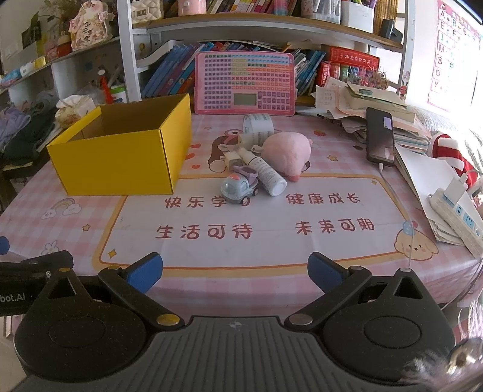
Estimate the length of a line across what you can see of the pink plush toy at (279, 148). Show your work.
True size ≈ 8.2 cm
Edge pixels: (264, 141), (306, 162)
Size in the image = sqrt((306 - 264)^2 + (162 - 141)^2) = 47 px
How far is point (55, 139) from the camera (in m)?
0.316
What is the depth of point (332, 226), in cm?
31.3
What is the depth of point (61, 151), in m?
0.304
